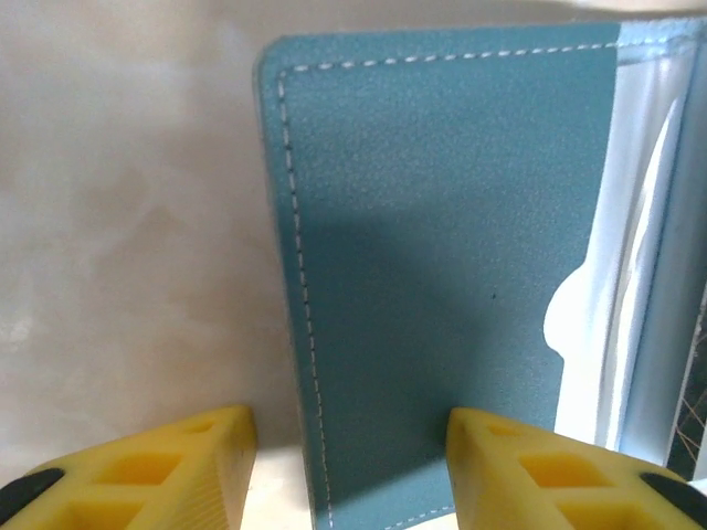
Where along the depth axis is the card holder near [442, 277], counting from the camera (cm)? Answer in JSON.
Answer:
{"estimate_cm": 8.7}
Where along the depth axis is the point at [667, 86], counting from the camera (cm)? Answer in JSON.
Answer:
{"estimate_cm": 8.3}
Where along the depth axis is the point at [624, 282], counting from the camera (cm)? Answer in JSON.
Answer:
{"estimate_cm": 9.9}
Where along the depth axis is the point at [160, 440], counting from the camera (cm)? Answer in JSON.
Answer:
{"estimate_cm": 7.3}
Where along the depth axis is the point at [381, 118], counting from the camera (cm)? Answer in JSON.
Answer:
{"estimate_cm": 7.3}
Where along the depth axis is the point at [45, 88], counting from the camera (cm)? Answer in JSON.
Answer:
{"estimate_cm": 6.6}
